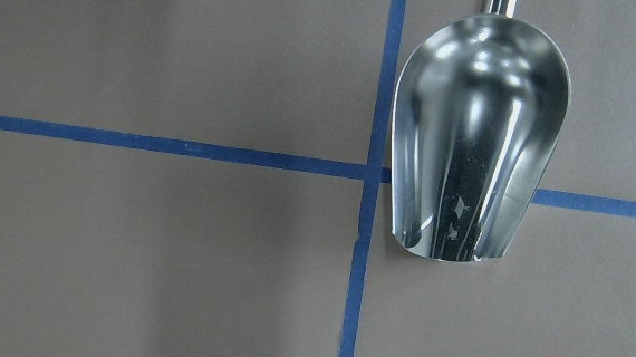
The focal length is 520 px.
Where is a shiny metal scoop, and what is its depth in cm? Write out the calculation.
Pixel: (480, 147)
Edges: (400, 74), (562, 120)
Size in the image = sqrt((562 - 400)^2 + (120 - 74)^2) = 168 px
Physical size ≈ 9.5 cm
Depth = focal length * physical size / size in the image = 520 * 9.5 / 168 = 29.4 cm
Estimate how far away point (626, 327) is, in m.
0.33
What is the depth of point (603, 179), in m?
0.33
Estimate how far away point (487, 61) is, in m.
0.29
